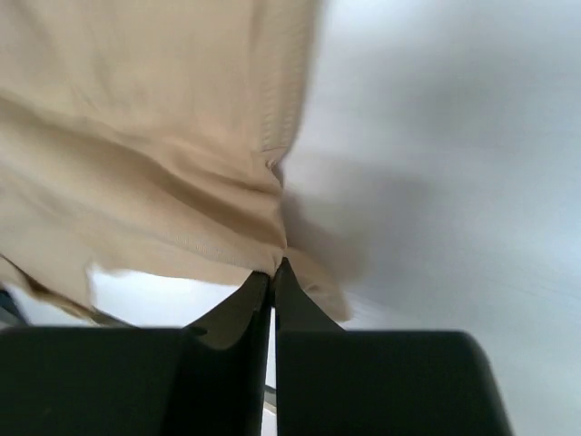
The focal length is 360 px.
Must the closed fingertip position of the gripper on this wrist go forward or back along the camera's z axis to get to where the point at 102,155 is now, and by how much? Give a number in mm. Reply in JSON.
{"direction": "forward", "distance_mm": 28}

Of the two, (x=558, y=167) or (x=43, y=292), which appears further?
(x=43, y=292)

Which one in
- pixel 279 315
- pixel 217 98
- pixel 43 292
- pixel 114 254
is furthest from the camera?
pixel 43 292

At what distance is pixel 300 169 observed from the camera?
5.84 inches

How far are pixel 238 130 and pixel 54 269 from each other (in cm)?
24.3

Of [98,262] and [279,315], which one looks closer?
[279,315]

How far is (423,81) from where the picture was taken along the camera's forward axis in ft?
0.367

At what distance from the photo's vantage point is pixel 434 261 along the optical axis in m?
0.149

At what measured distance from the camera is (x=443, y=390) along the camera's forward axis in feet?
0.098

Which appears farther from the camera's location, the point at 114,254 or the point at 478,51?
the point at 114,254

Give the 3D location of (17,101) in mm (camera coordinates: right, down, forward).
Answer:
(-142, -64, 183)

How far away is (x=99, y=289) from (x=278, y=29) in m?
0.259

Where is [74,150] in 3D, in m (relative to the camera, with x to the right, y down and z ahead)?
(-0.111, -0.038, 0.181)

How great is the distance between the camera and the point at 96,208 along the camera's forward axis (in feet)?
0.627

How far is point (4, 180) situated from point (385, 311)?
251 millimetres

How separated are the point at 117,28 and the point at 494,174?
0.498 ft

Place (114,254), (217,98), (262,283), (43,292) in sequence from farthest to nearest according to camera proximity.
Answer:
(43,292), (114,254), (217,98), (262,283)

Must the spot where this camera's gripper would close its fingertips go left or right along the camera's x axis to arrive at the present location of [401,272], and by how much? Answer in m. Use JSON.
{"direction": "right", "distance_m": 0.056}

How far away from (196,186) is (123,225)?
2.59 inches

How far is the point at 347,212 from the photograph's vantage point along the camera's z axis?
15.2cm

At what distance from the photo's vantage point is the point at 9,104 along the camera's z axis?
0.608 feet

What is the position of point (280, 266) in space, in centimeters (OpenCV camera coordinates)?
(-0.4, 1.6, 13.2)

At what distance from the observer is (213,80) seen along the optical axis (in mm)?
136

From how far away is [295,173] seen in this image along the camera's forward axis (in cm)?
15.0

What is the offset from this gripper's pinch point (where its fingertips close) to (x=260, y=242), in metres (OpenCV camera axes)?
(-0.008, -0.008, 0.014)

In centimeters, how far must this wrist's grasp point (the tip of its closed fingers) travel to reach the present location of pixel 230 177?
4.3

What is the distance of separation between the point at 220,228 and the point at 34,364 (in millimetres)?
140
